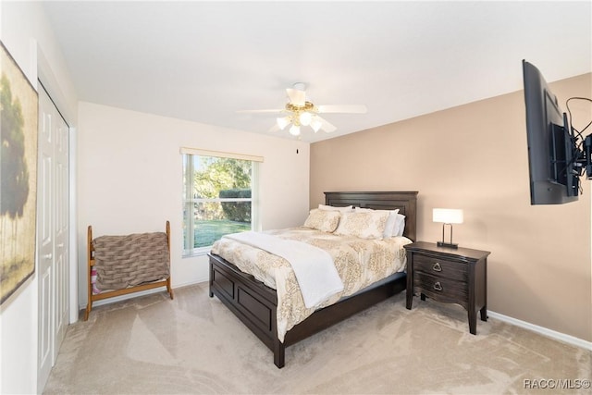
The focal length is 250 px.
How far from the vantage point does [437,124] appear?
3.29m

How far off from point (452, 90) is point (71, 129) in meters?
4.07

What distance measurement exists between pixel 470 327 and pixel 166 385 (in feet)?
9.06

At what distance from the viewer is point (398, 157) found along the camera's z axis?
374 centimetres

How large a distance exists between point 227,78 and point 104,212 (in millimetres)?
2293

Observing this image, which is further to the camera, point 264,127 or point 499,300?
point 264,127

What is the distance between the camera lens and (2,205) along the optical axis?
864 millimetres

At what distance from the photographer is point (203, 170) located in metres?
4.00

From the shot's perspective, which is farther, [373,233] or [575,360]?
[373,233]

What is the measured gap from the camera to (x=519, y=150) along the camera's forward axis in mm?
2637

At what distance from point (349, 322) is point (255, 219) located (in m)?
2.52

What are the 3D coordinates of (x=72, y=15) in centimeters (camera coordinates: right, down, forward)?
(-142, -116, 158)

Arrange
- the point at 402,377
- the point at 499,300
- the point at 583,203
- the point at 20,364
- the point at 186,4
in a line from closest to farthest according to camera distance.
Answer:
the point at 20,364, the point at 186,4, the point at 402,377, the point at 583,203, the point at 499,300

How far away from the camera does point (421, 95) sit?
9.11 ft

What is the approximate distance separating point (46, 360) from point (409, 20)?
11.3ft

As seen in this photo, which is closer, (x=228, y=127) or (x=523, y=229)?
(x=523, y=229)

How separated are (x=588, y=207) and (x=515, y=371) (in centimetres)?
163

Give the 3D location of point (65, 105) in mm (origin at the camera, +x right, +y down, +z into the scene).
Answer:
(-1991, -790, 2143)

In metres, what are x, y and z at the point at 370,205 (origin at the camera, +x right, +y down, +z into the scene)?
(1.21, 0.13, 4.02)

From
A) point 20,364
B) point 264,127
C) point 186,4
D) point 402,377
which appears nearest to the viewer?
point 20,364

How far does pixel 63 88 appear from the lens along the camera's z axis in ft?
6.79

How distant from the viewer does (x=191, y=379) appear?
186 cm

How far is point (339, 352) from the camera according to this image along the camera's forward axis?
7.11 ft
